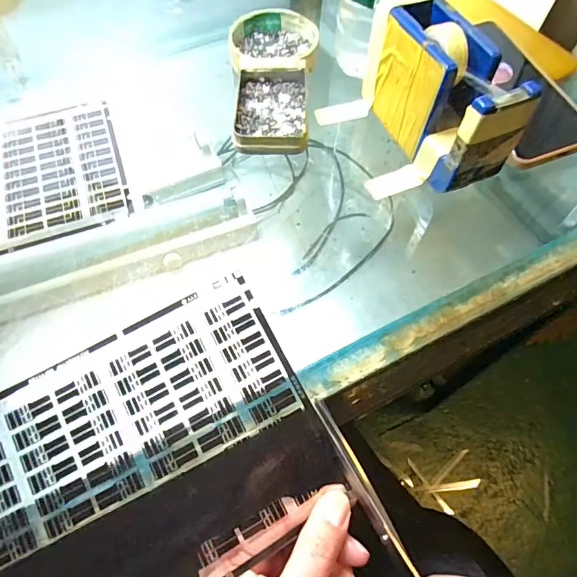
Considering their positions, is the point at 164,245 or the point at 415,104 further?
the point at 164,245

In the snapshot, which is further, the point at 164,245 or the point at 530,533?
the point at 530,533

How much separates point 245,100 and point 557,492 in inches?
42.00

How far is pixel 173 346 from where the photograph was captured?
23.3 centimetres

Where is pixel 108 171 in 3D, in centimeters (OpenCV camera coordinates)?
(-14.4, -9.3, 33.3)

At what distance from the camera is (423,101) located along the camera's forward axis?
299mm

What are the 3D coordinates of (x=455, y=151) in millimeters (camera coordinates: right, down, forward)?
(112, -92, 285)

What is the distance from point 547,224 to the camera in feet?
1.717

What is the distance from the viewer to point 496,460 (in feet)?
3.165

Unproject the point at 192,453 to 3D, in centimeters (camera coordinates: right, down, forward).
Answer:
(-5.1, 8.7, 22.0)

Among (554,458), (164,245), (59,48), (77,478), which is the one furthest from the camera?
(554,458)

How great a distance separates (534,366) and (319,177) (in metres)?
0.846

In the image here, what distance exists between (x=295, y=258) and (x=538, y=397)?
2.881 ft

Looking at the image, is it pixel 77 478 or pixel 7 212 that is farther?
pixel 7 212

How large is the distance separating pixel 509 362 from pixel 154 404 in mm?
1062

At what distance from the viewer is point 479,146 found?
0.279 metres

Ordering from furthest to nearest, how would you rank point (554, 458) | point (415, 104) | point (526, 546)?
1. point (554, 458)
2. point (526, 546)
3. point (415, 104)

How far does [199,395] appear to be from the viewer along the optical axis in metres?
0.226

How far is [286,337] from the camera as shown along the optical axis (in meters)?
0.429

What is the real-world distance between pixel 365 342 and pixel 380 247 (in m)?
0.261

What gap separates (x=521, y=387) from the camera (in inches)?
41.46

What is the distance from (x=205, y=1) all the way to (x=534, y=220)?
0.608m

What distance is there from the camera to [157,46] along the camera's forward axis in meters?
0.690
